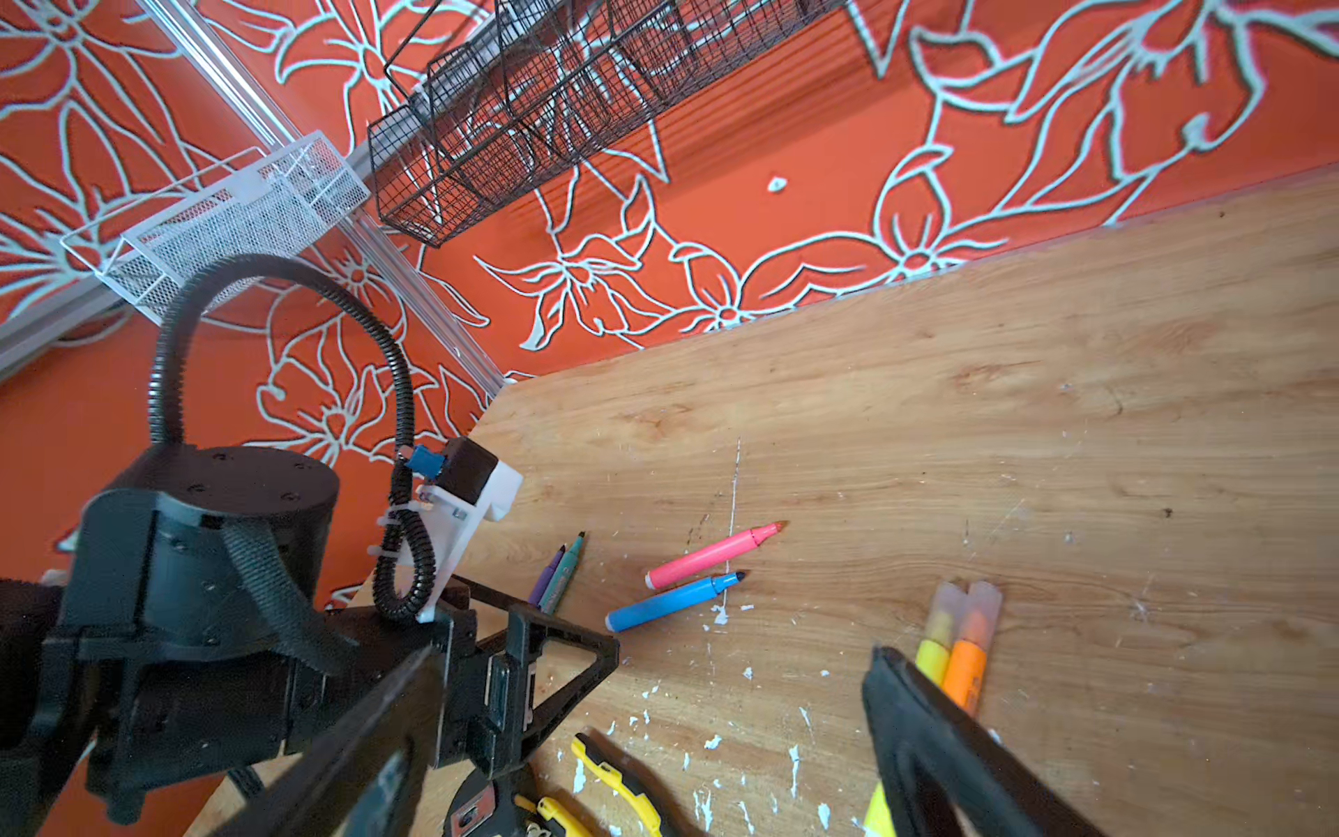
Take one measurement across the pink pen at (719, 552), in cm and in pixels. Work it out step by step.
Physical size ≈ 12.5 cm
Edge pixels: (646, 584), (786, 523)
Size in pixels = √((786 - 646)² + (584 - 523)²) = 153 px
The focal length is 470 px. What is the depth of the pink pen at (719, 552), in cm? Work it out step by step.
Distance = focal length × physical size / size in pixels = 470 × 12.5 / 153 = 38.4 cm
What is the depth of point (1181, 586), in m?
0.237
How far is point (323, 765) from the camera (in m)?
0.065
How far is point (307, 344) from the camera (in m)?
0.689
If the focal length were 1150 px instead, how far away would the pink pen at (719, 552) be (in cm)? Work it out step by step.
Distance = focal length × physical size / size in pixels = 1150 × 12.5 / 153 = 94.0 cm
